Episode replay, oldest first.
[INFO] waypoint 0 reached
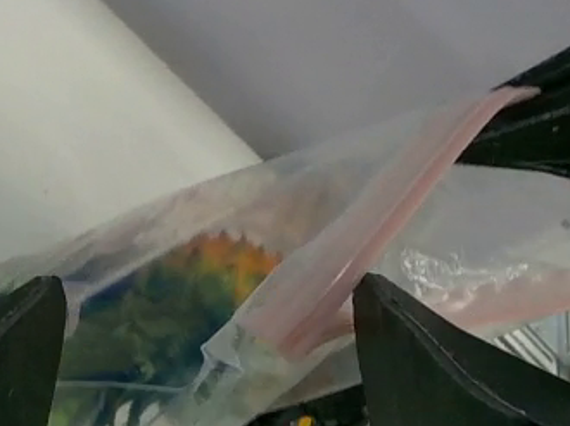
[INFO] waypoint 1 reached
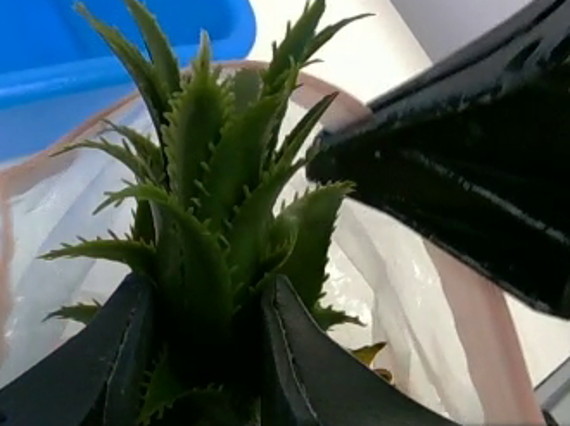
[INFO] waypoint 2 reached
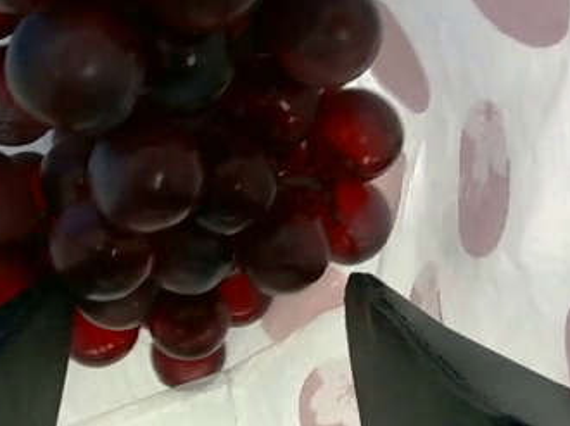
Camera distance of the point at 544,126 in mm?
226 mm
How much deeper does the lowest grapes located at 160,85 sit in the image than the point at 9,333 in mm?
21 mm
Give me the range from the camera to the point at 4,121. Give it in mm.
134 mm
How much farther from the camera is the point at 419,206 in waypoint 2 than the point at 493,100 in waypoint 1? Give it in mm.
72 mm
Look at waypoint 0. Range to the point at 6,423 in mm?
104 mm
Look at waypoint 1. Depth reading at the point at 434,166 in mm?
174 mm
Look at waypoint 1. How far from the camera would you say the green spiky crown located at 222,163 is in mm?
125 mm
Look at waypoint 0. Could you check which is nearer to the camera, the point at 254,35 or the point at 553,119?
the point at 553,119
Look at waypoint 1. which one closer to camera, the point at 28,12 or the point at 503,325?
the point at 503,325
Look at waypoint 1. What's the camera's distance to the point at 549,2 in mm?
153 mm
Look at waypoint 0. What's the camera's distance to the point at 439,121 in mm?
187 mm
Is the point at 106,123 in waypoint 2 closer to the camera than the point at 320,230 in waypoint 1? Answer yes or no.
yes
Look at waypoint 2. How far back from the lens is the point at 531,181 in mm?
230 mm
